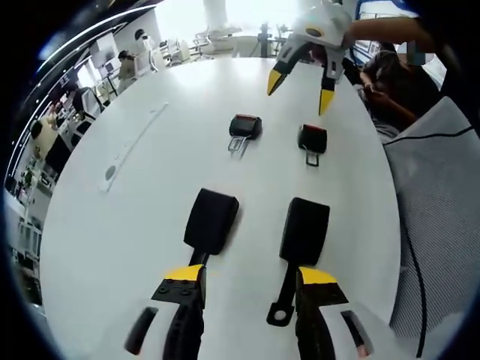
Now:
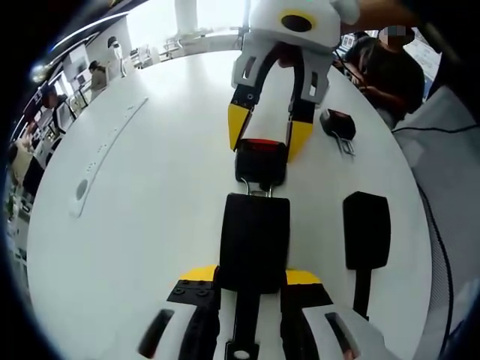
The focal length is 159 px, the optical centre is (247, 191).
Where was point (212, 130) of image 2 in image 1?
[210, 138]
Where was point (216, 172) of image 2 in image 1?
[204, 170]
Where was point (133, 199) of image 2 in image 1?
[149, 182]
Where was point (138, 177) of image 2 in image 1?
[154, 167]
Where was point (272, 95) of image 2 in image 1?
[266, 109]
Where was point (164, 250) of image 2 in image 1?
[162, 216]
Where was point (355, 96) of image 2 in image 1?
[355, 109]
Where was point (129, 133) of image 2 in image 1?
[151, 132]
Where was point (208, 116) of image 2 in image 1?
[210, 126]
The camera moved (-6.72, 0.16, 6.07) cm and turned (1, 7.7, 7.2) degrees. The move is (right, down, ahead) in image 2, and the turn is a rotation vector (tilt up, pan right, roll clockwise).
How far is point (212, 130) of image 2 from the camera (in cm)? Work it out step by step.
Same point in image 1: (210, 138)
Lens distortion: too large to triangulate
Estimated depth ~ 19.6 cm
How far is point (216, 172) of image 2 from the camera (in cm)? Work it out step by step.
Same point in image 1: (204, 170)
Lens distortion: small
With the camera's turn undone = (204, 170) rotated by (-1, -7.7, -7.2) degrees = (178, 179)
Shift in x = 178 - 216 = -38 px
Pixels from centre = 178 - 247 = -69 px
Depth = (focal length * move right - pixels from centre * move ahead) / shift = (159 * (-6.72) - (-69) * 6.07) / (-38) = (-1068.48 - (-418.83)) / (-38) = -649.65 / (-38) = 17.1 cm
